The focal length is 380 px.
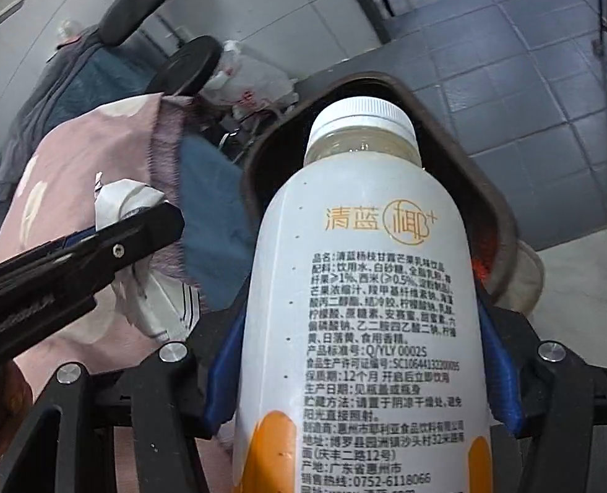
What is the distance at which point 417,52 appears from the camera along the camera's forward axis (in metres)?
1.111

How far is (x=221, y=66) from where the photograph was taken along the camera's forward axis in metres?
1.108

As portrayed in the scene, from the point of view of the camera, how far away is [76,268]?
115 mm

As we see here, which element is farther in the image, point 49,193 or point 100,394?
point 49,193

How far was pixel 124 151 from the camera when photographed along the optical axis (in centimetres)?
34.1

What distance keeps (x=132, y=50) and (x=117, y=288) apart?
125.7 cm

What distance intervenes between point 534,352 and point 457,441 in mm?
27

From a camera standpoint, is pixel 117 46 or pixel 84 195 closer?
pixel 84 195

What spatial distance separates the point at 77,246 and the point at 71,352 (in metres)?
0.116

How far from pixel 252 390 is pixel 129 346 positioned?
169 millimetres

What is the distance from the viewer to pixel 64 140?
0.365 meters

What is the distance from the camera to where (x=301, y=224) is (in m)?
0.088

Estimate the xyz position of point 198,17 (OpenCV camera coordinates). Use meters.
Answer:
(-0.396, -0.768, 1.119)

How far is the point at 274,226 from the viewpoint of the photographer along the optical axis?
3.78 inches

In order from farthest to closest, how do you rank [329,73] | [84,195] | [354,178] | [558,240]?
[329,73] > [558,240] > [84,195] > [354,178]

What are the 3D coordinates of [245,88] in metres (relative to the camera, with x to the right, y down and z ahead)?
(-0.201, -0.506, 1.164)

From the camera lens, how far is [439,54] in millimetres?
1055

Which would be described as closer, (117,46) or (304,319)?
(304,319)

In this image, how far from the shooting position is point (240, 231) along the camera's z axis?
0.452 metres

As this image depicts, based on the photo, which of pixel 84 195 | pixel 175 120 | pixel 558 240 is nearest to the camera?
pixel 84 195

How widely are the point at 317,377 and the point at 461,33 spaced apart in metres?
1.310

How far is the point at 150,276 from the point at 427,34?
4.283 feet

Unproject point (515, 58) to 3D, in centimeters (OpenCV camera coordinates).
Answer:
(60.9, -53.7, 88.1)
